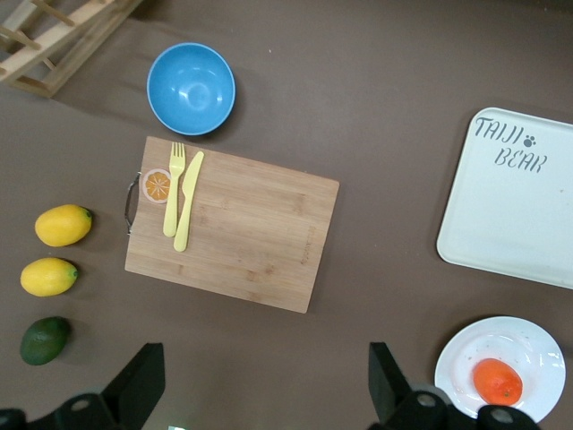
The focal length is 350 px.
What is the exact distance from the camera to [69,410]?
10.1 cm

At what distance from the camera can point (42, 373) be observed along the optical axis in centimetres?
65.5

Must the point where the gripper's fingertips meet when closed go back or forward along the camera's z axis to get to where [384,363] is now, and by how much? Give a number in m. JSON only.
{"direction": "back", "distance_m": 0.036}

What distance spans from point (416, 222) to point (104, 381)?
65.0 centimetres

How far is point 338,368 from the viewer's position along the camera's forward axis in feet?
2.098

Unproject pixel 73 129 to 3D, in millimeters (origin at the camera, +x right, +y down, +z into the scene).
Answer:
(-372, -154, 593)

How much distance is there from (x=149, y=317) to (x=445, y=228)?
0.553 meters

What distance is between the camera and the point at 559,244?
0.594 meters

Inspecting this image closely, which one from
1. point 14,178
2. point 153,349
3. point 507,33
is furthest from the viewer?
point 14,178

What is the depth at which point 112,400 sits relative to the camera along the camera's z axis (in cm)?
11.2

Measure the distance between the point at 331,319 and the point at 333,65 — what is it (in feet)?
1.435

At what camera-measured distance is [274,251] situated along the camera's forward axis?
599mm

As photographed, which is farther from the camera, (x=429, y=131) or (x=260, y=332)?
(x=260, y=332)

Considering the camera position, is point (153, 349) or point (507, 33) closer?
point (153, 349)

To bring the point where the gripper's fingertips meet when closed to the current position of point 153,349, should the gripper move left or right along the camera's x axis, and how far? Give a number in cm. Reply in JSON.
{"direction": "left", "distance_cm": 4.6}

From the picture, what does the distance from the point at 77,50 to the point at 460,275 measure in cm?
75.1

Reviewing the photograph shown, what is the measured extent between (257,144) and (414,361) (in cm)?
48.4

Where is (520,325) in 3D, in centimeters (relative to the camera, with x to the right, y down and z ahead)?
(40.7, 18.8, 60.5)

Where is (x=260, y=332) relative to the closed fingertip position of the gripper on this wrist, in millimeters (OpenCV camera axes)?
(-42, 146, 469)

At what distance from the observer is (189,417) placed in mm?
661

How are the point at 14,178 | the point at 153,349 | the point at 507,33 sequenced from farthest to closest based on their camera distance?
the point at 14,178, the point at 507,33, the point at 153,349

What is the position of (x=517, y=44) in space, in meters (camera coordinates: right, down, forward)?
(0.369, -0.283, 0.558)

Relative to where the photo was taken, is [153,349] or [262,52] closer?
[153,349]

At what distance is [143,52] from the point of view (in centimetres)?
57.4

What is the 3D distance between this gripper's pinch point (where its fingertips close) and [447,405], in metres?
0.085

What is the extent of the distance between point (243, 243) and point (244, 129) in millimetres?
193

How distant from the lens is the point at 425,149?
1.913 ft
